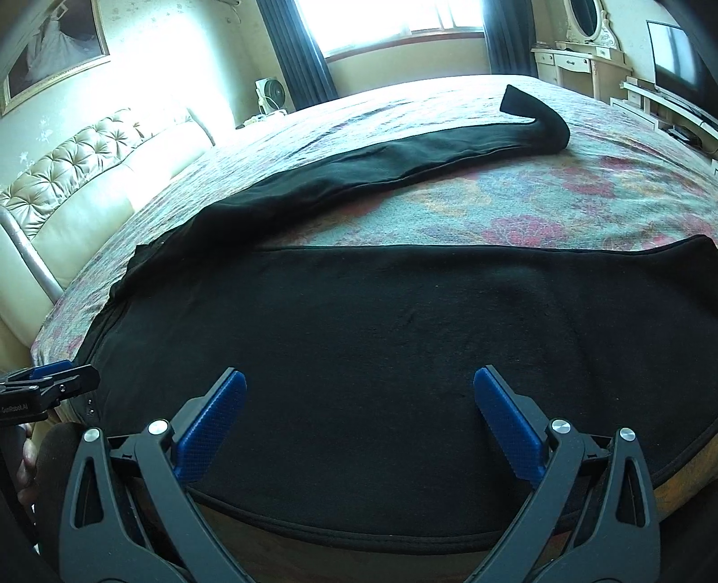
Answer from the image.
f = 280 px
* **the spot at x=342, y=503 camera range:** 9.0 centimetres
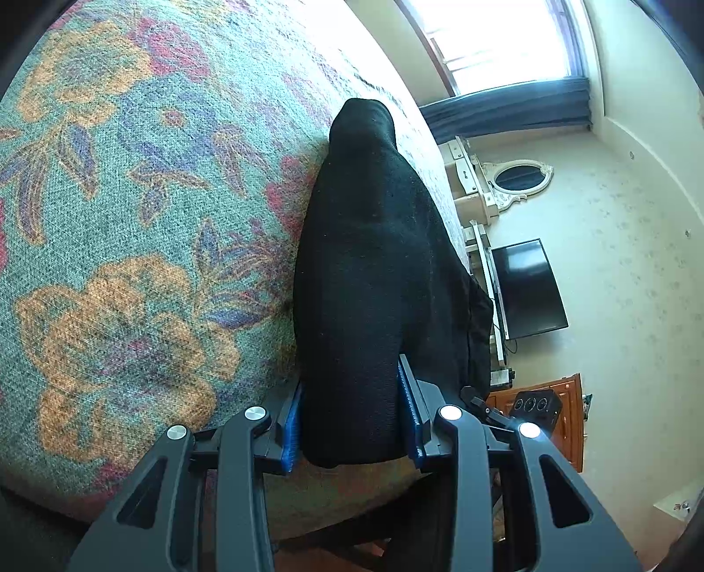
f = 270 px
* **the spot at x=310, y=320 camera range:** 9.5 centimetres
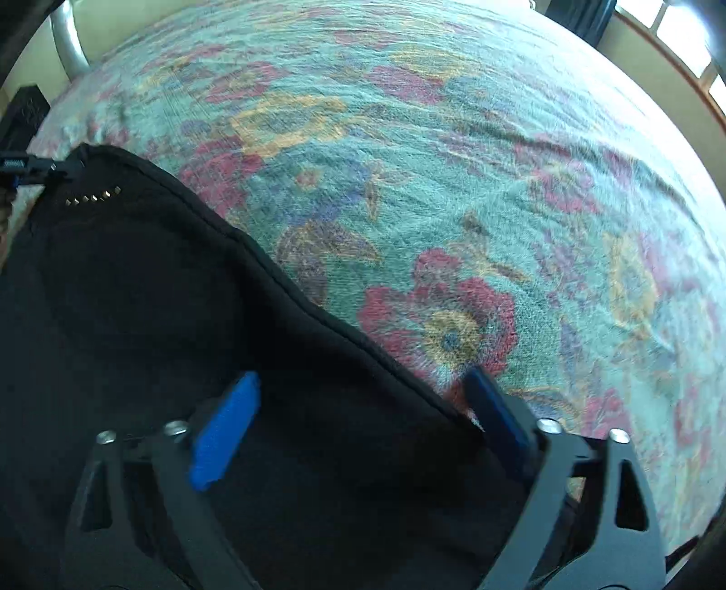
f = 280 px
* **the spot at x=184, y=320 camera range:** 11.2 centimetres
